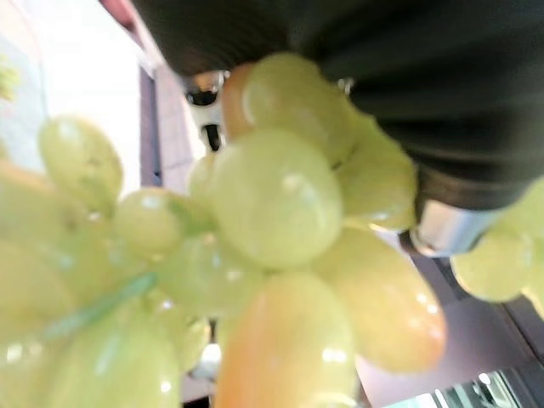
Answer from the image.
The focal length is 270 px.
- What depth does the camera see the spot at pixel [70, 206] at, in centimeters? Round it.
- 7 cm
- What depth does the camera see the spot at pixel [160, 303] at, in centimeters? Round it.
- 6 cm
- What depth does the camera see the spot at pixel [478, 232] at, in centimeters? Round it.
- 7 cm
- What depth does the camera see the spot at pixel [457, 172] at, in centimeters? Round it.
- 6 cm
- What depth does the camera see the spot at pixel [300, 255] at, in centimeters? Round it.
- 6 cm
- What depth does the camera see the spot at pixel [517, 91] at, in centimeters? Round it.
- 3 cm
